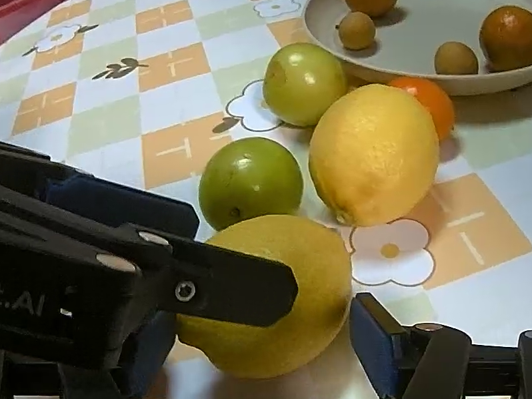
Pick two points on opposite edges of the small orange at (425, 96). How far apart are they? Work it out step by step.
True span ≈ 3.5 cm
Edge pixels: (407, 77), (453, 127)
Apparent span = √((453 − 407)² + (127 − 77)²) = 68 px
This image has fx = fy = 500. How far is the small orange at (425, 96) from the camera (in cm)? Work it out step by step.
Depth = focal length × true span / apparent span = 500 × 3.5 / 68 = 25.7 cm
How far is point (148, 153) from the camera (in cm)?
30.0
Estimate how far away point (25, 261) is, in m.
0.072
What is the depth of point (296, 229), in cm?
15.3
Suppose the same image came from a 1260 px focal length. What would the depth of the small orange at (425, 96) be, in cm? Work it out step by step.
Depth = focal length × true span / apparent span = 1260 × 3.5 / 68 = 64.9 cm
